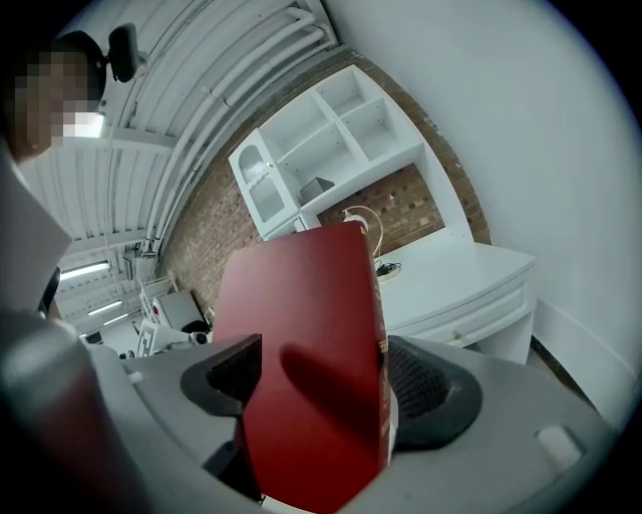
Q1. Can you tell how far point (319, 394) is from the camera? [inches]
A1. Approx. 4.0 in

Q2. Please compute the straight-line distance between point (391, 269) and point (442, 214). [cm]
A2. Approx. 44.9 cm

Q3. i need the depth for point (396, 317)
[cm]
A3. Approx. 39.4 cm

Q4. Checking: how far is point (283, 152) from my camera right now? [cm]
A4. Approx. 95.7 cm

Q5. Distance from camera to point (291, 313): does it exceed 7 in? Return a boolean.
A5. False

